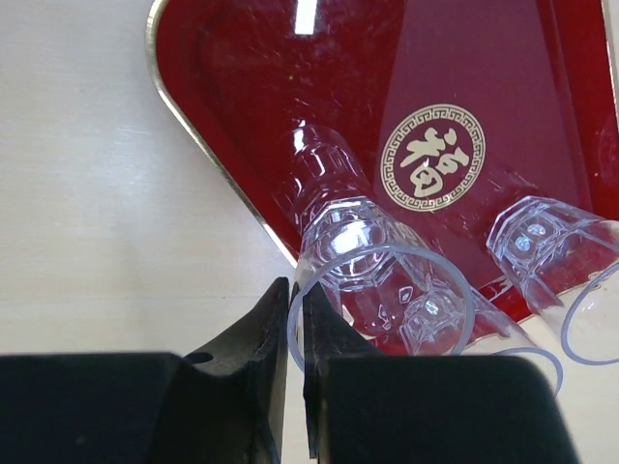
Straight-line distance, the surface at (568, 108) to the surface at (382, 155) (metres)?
0.095m.
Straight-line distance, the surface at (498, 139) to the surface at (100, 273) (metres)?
0.211m.
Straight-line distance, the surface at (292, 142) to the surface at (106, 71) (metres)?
0.080m.
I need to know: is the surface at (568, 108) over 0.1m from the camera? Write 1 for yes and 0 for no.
1
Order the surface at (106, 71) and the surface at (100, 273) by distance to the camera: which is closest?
The surface at (106, 71).
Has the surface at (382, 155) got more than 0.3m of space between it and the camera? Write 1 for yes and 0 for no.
0
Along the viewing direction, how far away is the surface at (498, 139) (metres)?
0.189m.
